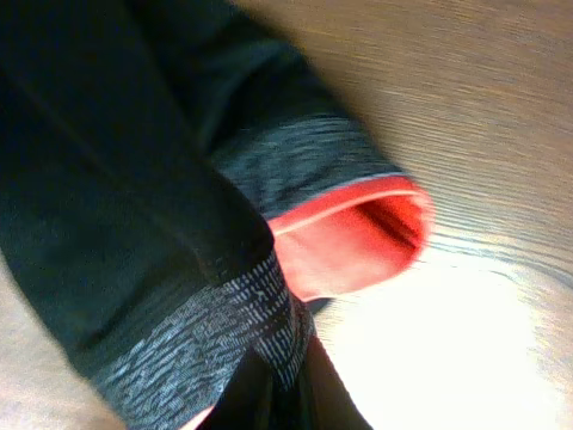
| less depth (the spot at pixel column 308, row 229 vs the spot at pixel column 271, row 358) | The spot at pixel column 271, row 358. |
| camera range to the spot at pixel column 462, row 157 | 21.8 centimetres. |
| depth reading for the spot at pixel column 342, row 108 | 20.2 centimetres. |
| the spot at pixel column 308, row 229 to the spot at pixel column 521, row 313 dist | 16.1 centimetres. |
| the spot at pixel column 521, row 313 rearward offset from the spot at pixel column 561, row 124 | 3.8 centimetres. |
